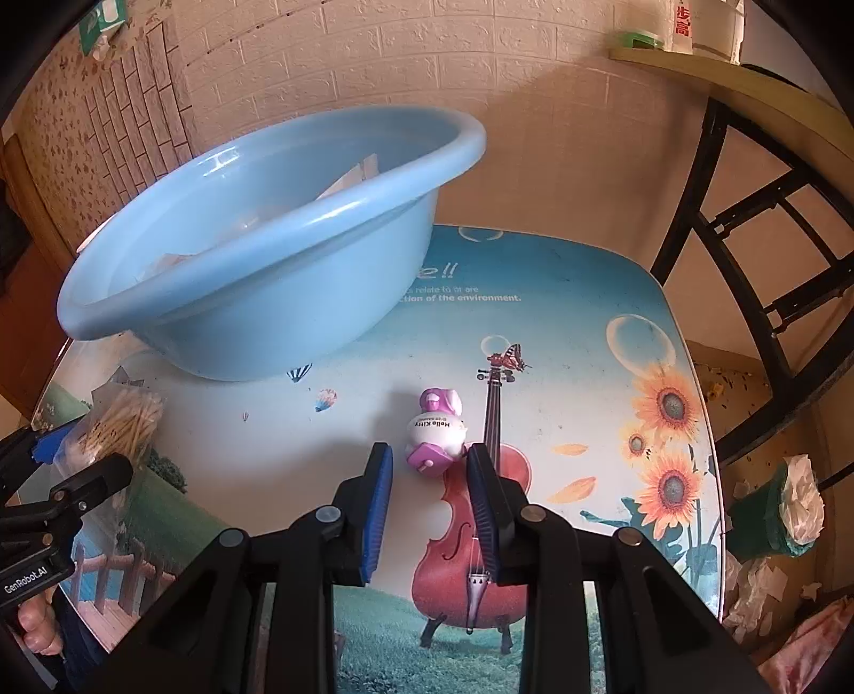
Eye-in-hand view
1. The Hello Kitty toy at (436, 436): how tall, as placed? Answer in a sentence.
It's 2.0 centimetres tall.
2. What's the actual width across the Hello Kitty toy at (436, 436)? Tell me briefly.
Somewhere near 2.3 centimetres.
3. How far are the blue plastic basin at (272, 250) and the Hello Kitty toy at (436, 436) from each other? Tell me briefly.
Close to 8.3 centimetres.
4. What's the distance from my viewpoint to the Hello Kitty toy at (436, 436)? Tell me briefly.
Around 11.7 centimetres.
